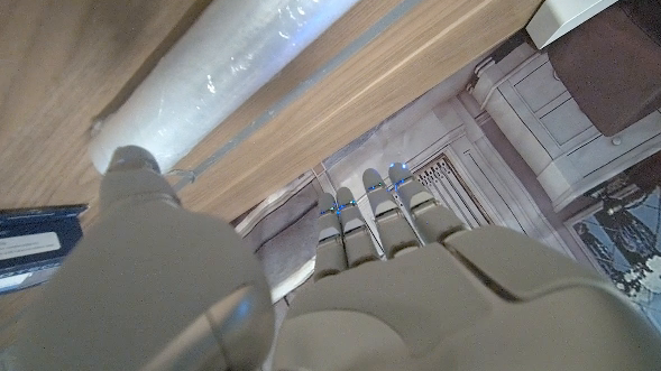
Give an estimate of the distance between the surface at (594,248) and the surface at (488,141). (Unit: mm)
220
Is it the surface at (488,141) or the surface at (387,73) that's closer to the camera?
surface at (387,73)
900 millimetres — is the surface at (603,229) closer than that to the camera?
Yes.
